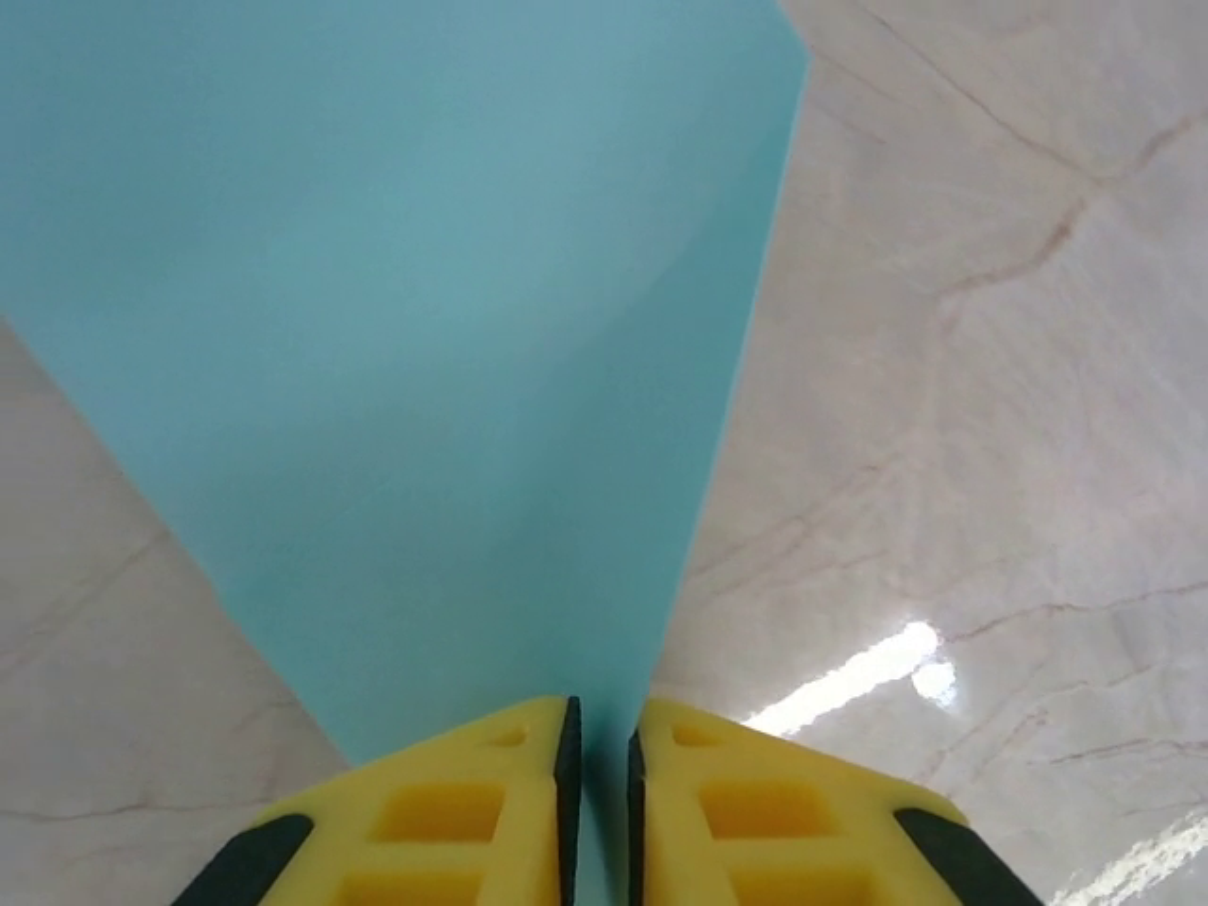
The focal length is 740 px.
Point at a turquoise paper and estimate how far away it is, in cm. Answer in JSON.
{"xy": [384, 278], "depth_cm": 9.5}
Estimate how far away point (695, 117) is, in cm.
10.1
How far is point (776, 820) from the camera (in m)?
0.069
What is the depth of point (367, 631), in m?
0.096
